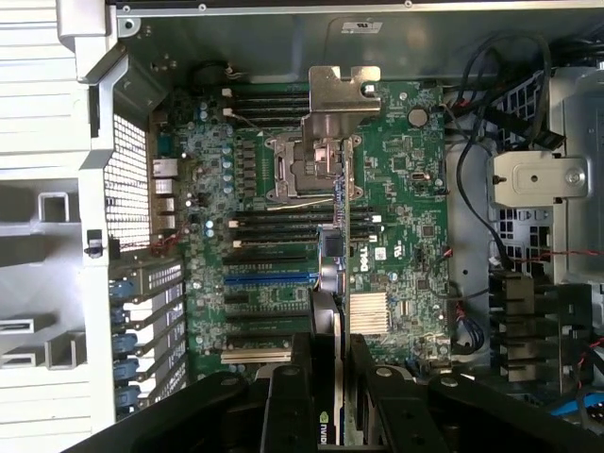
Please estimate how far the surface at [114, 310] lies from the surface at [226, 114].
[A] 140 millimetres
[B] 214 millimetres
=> B
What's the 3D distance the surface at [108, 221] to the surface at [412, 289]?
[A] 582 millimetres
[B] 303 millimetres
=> B
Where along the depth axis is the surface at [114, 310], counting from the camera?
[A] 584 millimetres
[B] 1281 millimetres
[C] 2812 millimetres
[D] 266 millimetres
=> D
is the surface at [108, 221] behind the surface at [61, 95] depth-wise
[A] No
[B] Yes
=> A
